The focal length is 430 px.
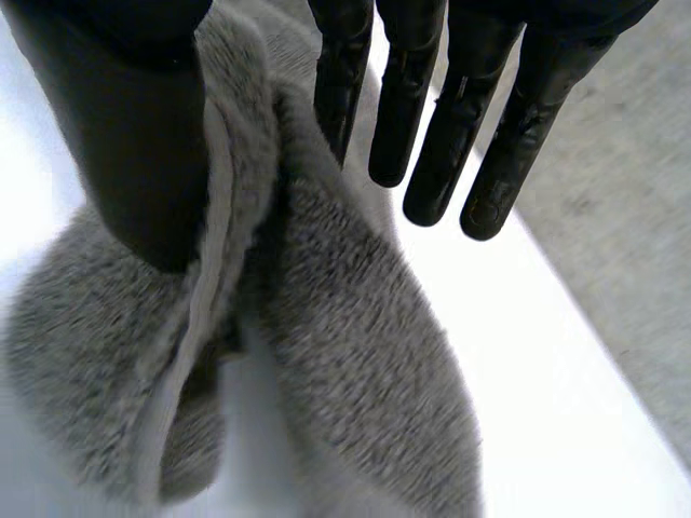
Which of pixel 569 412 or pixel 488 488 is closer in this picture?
pixel 488 488

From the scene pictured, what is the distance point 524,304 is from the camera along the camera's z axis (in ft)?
1.43

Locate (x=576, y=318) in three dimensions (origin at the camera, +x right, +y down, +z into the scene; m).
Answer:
(0.295, 0.080, 0.533)

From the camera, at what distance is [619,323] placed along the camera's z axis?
535 mm

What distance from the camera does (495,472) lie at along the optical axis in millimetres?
267

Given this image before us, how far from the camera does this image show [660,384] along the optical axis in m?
0.52

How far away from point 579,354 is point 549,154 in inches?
10.12

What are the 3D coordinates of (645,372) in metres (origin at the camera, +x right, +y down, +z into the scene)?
(0.379, 0.147, 0.525)

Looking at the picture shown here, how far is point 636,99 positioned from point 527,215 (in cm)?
17.9

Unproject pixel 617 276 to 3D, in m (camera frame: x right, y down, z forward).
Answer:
(0.345, 0.027, 0.529)

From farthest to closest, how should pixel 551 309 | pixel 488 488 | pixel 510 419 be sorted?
pixel 551 309 > pixel 510 419 > pixel 488 488

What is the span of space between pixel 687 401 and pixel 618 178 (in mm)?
280

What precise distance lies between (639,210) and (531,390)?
0.30 meters

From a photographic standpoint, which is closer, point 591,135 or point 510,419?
point 510,419

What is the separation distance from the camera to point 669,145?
1.566 feet

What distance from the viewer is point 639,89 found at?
486 mm

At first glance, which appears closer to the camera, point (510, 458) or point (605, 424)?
point (510, 458)

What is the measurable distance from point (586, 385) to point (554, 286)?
0.14 meters

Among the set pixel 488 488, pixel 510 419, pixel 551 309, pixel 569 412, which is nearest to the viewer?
pixel 488 488

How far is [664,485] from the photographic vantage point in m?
0.44

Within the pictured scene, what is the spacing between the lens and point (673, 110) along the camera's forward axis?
1.545 feet

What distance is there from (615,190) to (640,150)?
0.168 feet

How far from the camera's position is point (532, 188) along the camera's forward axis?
574 millimetres
